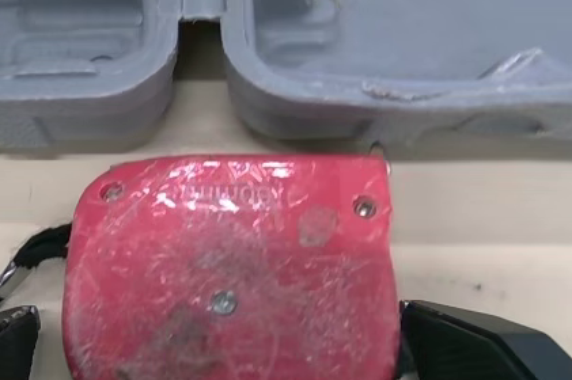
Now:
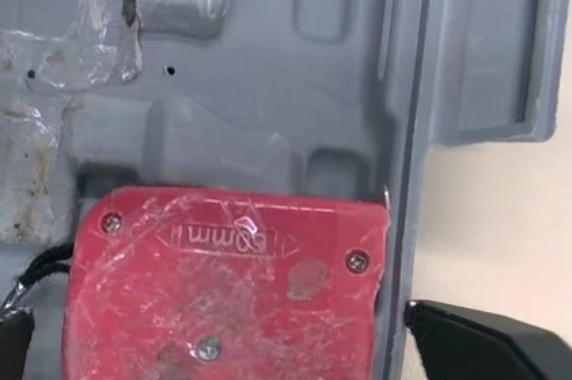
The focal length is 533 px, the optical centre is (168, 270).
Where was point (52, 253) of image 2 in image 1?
moved
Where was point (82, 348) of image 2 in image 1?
moved
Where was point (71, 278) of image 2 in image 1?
moved
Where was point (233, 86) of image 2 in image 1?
out of view
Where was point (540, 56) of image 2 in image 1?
out of view
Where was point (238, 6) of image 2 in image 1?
out of view
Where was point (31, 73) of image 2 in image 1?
out of view
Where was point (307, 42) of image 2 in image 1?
out of view
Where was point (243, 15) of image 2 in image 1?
out of view
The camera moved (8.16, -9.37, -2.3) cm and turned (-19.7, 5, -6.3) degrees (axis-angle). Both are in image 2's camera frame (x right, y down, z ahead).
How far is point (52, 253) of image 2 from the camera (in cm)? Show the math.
In image 1: it moved, so can't triangulate
Depth by eye ≈ 12.1 cm
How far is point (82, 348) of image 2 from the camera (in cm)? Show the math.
In image 1: it moved, so can't triangulate
Depth by eye ≈ 10.4 cm
